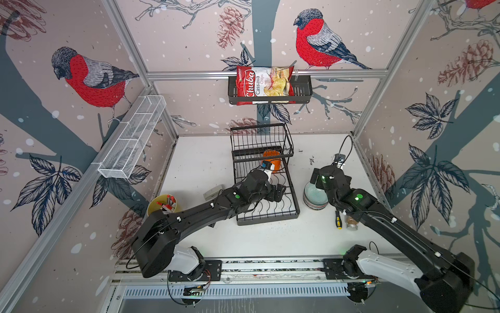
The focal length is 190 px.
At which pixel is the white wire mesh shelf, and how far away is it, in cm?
(146, 110), 91.0 cm
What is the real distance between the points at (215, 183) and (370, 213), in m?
0.727
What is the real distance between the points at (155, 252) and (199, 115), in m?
0.878
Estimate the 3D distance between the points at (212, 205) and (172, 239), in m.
0.135
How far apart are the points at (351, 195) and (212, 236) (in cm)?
62.0
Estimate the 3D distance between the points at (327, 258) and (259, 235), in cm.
28.9
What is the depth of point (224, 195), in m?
0.584
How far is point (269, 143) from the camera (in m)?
0.928
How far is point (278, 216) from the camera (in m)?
0.890
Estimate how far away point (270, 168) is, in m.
0.726
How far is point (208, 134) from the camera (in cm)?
126.6
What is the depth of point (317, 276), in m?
0.736
